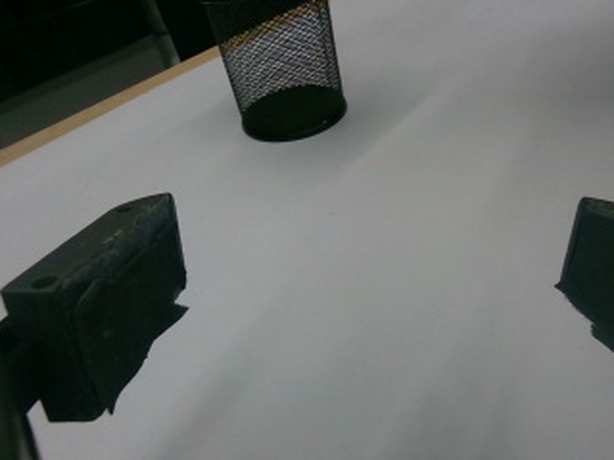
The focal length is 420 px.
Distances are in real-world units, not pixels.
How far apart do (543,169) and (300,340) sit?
16.6 centimetres

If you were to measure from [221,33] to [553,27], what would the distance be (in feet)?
1.065

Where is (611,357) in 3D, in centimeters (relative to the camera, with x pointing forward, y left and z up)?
(13.9, -10.9, -4.6)

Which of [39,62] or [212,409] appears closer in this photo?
[212,409]

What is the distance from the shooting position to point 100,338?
0.072 m

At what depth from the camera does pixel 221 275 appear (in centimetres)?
21.4

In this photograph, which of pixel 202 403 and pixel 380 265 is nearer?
pixel 202 403

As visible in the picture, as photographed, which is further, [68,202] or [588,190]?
[68,202]

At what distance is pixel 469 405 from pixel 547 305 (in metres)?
0.056

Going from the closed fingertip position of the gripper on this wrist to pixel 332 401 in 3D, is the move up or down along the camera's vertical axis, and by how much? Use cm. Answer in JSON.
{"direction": "down", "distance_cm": 6.7}

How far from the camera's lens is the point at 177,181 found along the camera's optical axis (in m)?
0.294

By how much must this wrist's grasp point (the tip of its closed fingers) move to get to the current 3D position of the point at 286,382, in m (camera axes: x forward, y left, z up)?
(0.054, 0.022, -0.063)

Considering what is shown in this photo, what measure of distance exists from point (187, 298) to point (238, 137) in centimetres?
16.0

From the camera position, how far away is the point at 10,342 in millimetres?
68

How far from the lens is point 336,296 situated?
0.615 feet

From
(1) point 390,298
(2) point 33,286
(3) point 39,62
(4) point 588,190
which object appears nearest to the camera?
(2) point 33,286

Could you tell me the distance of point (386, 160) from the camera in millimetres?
264

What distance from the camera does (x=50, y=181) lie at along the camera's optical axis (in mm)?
334

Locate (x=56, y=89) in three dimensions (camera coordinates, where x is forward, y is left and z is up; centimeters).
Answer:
(155.6, 88.6, 50.2)

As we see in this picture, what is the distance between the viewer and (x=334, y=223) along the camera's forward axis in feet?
0.742

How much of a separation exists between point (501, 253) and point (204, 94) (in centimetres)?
32.8

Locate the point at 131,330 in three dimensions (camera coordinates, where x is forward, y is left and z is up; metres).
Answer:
(0.079, 0.032, -0.019)

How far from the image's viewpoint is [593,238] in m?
0.078

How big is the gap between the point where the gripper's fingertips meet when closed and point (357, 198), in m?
0.133

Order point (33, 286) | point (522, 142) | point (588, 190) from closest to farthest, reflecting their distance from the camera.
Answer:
point (33, 286) < point (588, 190) < point (522, 142)

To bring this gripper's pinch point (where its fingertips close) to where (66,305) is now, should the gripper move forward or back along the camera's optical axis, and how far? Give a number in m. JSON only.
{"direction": "back", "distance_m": 0.040}

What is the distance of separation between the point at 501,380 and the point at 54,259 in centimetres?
13.9
